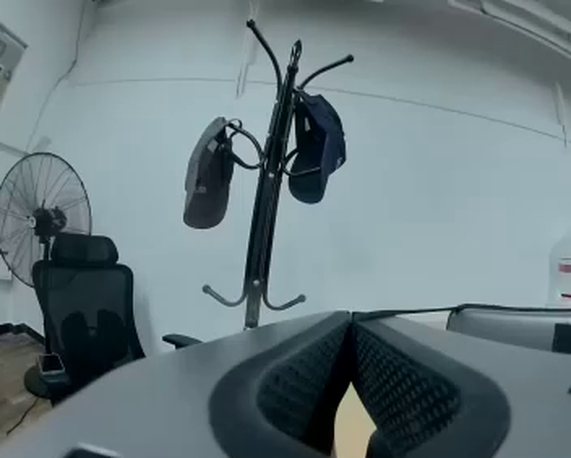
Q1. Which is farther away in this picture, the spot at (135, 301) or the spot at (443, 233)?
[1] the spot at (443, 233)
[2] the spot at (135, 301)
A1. 2

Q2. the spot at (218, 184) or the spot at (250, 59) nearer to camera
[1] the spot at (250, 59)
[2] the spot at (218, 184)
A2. 2

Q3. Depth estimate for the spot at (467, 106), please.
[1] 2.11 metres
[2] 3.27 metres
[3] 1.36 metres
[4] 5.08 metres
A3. 3

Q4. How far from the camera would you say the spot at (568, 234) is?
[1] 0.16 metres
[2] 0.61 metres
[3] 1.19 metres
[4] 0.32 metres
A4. 3

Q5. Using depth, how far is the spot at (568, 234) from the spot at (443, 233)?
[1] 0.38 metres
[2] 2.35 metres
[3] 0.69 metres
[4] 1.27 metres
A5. 4

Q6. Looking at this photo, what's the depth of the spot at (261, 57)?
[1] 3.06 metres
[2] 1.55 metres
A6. 2

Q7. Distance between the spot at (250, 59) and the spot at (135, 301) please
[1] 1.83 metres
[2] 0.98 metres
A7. 1

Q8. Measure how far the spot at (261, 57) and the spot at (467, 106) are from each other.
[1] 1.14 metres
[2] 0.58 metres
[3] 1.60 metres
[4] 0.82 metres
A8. 3

